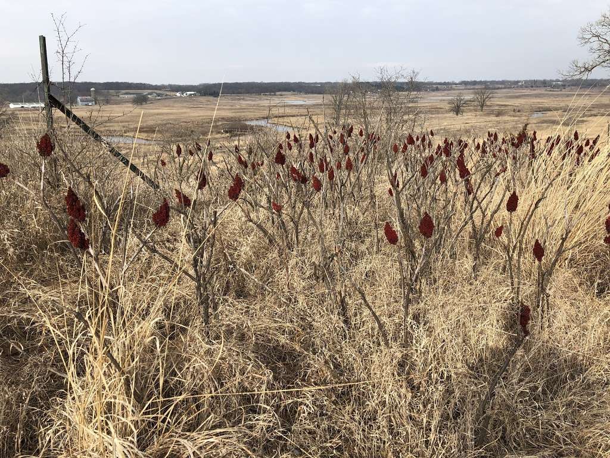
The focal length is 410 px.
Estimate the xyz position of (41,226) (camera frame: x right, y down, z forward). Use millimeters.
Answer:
(-1999, -20, 3129)

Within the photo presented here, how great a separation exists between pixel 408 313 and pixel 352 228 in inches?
55.8

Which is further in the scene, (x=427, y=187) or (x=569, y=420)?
(x=427, y=187)

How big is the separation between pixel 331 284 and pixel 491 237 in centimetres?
177

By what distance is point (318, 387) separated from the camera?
1.65 meters

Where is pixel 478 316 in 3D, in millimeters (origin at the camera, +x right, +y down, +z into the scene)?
(927, 470, 2209)

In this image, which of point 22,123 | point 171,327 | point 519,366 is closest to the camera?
point 519,366

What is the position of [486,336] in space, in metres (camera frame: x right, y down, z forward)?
(0.91, 0.54, 2.07)

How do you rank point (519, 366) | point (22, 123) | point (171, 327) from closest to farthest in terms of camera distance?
point (519, 366), point (171, 327), point (22, 123)

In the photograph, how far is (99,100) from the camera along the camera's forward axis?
15.7 feet

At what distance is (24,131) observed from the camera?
4465mm

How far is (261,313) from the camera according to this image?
227 centimetres

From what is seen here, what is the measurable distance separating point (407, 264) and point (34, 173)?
3490mm

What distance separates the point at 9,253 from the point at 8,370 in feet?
3.55

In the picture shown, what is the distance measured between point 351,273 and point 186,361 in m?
1.14

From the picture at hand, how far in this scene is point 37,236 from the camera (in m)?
3.06

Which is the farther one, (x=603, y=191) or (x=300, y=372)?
(x=603, y=191)

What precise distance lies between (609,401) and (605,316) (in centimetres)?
74

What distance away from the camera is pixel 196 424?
5.54ft

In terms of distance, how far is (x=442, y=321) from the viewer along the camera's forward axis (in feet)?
6.82

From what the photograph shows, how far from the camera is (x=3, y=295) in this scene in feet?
7.88

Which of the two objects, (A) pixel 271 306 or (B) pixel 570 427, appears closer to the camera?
(B) pixel 570 427

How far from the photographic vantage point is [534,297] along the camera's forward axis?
2490 millimetres
